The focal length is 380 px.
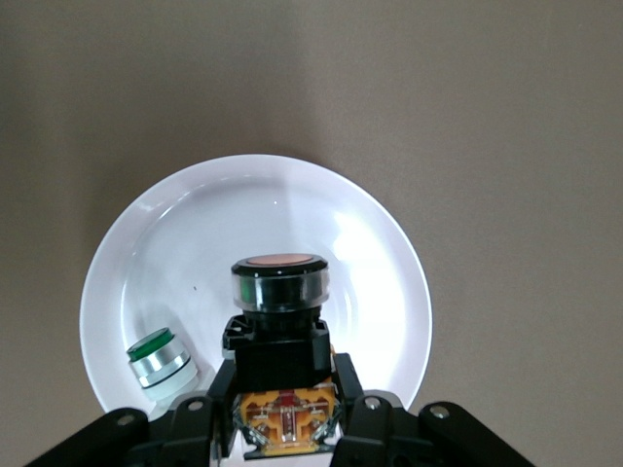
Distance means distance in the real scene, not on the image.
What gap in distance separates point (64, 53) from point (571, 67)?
274 mm

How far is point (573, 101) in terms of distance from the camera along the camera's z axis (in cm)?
21.0

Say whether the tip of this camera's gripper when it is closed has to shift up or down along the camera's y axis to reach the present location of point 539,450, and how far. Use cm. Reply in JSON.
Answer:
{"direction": "down", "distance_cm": 7.5}

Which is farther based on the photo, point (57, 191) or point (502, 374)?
point (502, 374)

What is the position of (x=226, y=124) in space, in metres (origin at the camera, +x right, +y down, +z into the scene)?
(-0.047, -0.060, 0.203)

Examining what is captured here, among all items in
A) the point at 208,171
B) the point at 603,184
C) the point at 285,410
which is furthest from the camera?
the point at 603,184

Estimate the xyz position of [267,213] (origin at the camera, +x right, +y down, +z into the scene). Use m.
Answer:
(-0.025, -0.012, 0.204)

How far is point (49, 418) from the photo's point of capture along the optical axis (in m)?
0.217

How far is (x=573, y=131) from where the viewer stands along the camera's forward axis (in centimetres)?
21.2

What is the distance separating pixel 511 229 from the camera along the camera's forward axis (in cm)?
21.6

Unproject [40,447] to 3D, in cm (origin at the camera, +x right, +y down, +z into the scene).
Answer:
(-16.0, 12.4, 21.9)

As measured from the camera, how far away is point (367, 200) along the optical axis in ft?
0.642

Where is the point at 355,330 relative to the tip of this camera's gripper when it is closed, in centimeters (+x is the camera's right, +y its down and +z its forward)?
(3.5, -0.6, 5.0)

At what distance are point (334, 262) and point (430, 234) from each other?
0.058 m

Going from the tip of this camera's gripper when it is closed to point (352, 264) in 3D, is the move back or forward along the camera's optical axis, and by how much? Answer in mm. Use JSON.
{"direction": "forward", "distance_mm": 45}

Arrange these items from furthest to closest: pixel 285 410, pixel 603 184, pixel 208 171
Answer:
1. pixel 603 184
2. pixel 208 171
3. pixel 285 410

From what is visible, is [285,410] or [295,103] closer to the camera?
[285,410]

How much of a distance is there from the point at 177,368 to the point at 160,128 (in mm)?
127

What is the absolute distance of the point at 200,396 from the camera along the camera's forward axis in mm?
121

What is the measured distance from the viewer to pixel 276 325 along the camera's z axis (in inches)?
5.00

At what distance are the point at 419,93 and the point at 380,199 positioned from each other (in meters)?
0.062

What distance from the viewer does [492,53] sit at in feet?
0.672

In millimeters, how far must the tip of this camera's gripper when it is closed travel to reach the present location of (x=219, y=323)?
65

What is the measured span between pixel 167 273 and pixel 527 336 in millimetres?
213

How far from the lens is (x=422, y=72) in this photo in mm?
204

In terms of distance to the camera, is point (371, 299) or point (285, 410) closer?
point (285, 410)

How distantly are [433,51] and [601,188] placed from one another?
125 mm
